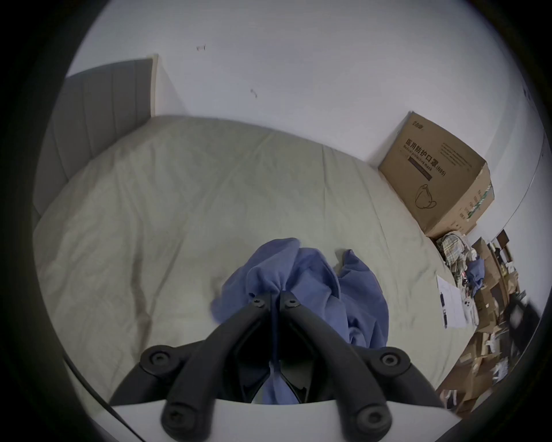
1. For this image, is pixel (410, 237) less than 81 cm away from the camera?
Yes.
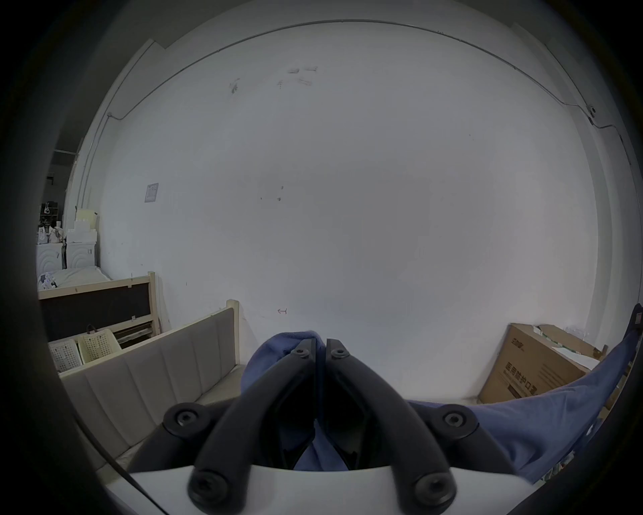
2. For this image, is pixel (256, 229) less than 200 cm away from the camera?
Yes.
